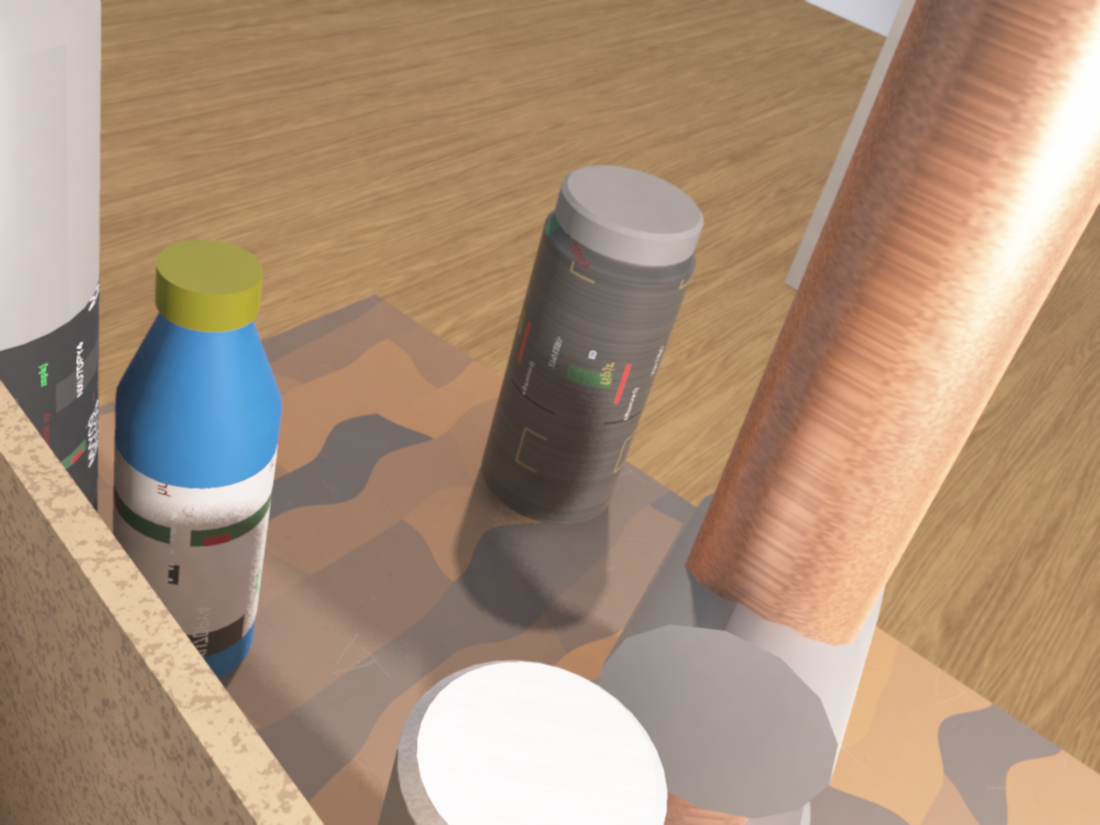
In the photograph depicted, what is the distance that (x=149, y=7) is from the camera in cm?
296.5

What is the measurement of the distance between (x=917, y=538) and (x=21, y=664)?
1.839 metres

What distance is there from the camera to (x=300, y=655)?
0.434 m

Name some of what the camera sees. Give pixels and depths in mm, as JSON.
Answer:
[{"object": "jar", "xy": [589, 341], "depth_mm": 460}]

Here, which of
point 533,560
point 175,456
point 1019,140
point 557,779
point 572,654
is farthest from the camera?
point 533,560

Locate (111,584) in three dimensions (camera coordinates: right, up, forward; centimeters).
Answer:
(-8.5, -3.3, 22.3)

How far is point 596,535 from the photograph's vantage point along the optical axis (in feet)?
1.729

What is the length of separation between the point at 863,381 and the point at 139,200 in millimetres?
2165

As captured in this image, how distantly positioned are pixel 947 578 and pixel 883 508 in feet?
5.613

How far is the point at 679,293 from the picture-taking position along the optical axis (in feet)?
1.514

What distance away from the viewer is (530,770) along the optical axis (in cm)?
27.0

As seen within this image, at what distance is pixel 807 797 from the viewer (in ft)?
1.062

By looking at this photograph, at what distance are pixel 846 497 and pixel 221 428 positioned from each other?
183 millimetres

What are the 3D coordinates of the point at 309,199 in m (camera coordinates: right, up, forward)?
(-0.496, 0.440, 2.374)

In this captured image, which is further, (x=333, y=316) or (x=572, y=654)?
(x=333, y=316)

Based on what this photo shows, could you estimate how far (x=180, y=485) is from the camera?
0.353m

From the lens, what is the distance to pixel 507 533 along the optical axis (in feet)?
1.686

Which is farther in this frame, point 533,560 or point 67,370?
point 533,560
